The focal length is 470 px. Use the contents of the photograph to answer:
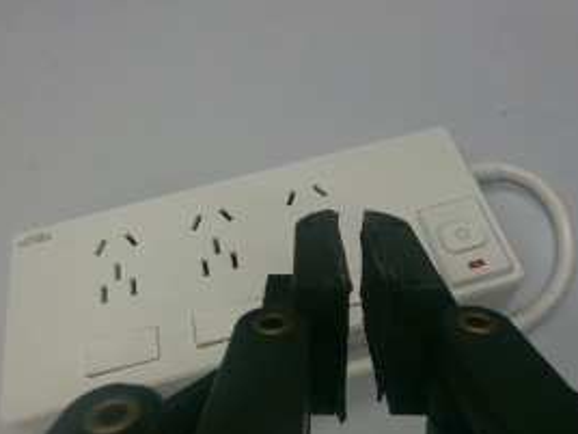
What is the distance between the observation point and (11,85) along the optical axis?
0.314 m

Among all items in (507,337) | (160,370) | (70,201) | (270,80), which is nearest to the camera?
(507,337)

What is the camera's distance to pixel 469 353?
63mm

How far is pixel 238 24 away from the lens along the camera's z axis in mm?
321

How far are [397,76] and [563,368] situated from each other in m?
0.181

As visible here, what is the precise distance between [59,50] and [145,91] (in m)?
0.082

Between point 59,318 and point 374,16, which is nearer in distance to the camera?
point 59,318

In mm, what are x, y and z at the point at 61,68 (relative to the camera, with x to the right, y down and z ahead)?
(-151, -99, 318)

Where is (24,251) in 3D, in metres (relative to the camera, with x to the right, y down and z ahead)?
(-0.120, 0.016, 0.217)

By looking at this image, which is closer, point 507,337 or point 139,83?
point 507,337

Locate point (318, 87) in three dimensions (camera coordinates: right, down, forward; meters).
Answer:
(0.018, -0.078, 0.283)

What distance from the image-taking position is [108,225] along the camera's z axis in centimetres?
21.9

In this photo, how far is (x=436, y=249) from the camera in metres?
0.192

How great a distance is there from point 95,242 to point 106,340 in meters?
0.047

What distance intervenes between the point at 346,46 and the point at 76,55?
182mm

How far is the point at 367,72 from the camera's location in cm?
28.5

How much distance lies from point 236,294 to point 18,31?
11.09 inches

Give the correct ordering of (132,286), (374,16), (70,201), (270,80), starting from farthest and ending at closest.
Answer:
1. (374,16)
2. (270,80)
3. (70,201)
4. (132,286)

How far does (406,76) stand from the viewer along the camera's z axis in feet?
0.919

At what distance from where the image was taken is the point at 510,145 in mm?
247

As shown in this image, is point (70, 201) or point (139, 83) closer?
point (70, 201)

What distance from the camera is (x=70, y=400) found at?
0.591ft
